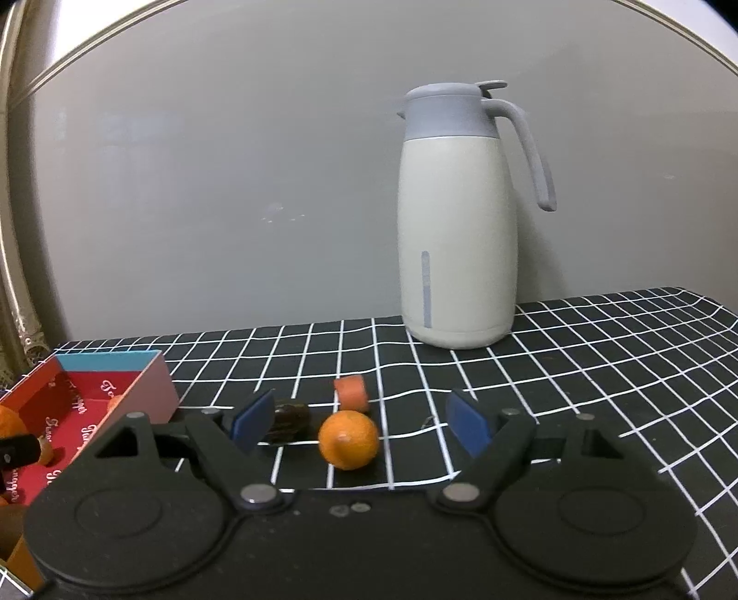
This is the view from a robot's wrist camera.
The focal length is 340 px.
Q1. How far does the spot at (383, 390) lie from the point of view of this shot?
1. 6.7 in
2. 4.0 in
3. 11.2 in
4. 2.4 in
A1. 3

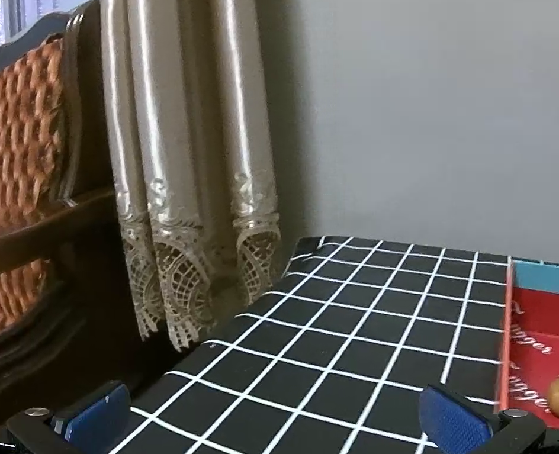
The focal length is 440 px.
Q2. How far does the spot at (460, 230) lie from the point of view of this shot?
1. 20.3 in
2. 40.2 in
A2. 1

